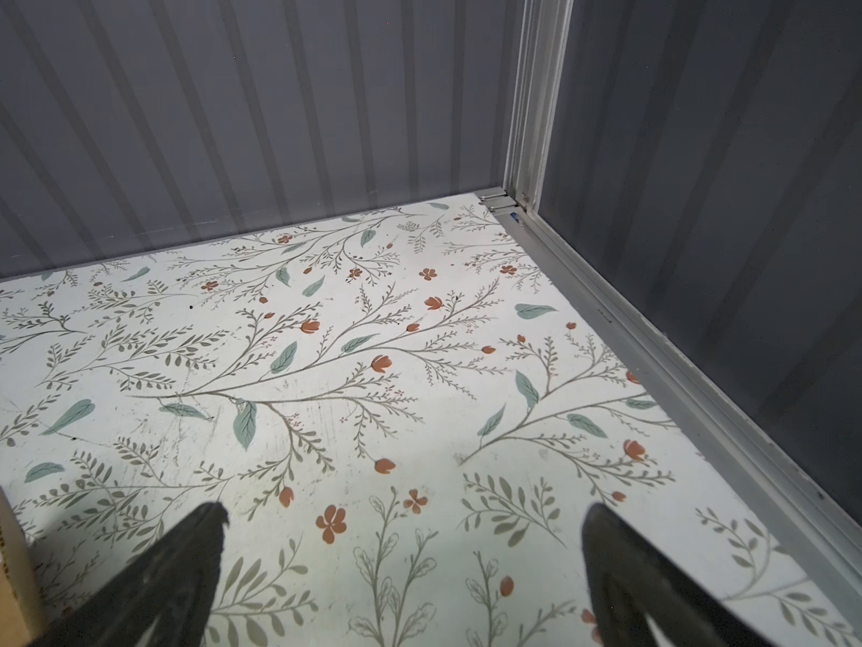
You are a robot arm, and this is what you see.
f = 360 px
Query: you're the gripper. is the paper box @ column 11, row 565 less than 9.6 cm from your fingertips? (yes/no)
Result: No.
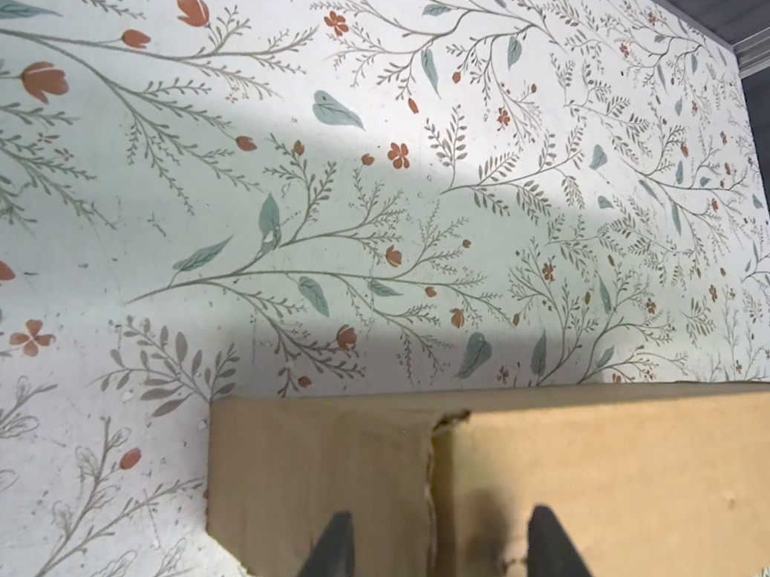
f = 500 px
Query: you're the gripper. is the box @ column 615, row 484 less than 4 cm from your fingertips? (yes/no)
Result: No.
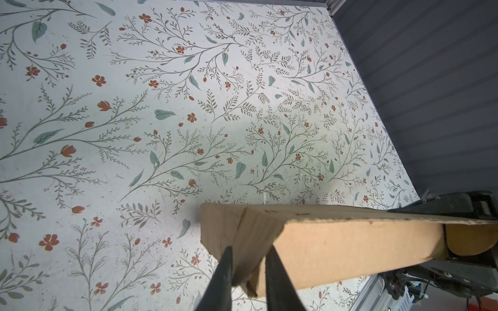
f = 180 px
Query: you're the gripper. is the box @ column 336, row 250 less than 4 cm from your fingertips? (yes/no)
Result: No.
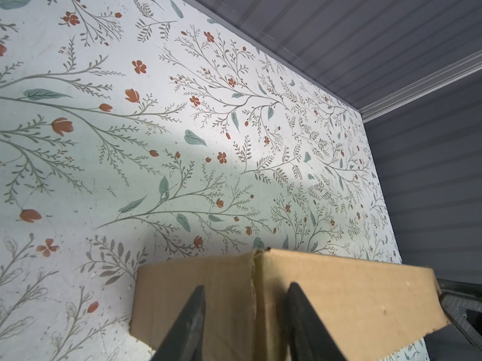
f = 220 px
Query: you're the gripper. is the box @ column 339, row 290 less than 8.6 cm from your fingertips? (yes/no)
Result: Yes.
